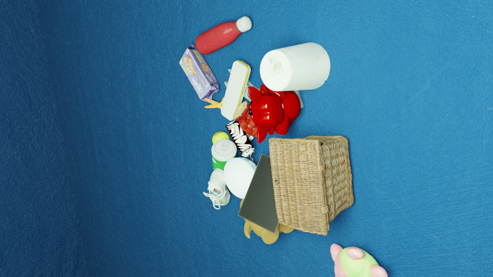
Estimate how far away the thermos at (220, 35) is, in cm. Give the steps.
Edge pixels: (196, 48), (251, 20)
Physical span across the view: about 20.3 cm
Span in the image = sqrt((251 - 196)^2 + (48 - 20)^2) = 62 px
Focal length: about 350 px
Distance = focal length * physical span / span in the image = 350 * 20.3 / 62 = 114.6 cm
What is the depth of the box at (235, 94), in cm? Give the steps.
Edge pixels: (244, 61), (227, 119)
Physical span across the view: about 20.2 cm
Span in the image = sqrt((244 - 227)^2 + (119 - 61)^2) = 60 px
Distance = focal length * physical span / span in the image = 350 * 20.2 / 60 = 117.8 cm
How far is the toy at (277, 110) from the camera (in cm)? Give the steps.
Edge pixels: (262, 84), (262, 141)
Physical span across the view: about 16.4 cm
Span in the image = 141 - 84 = 57 px
Distance = focal length * physical span / span in the image = 350 * 16.4 / 57 = 100.7 cm
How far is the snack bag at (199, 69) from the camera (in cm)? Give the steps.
Edge pixels: (185, 49), (212, 96)
Physical span across the view: about 20.1 cm
Span in the image = sqrt((212 - 185)^2 + (96 - 49)^2) = 54 px
Distance = focal length * physical span / span in the image = 350 * 20.1 / 54 = 130.3 cm
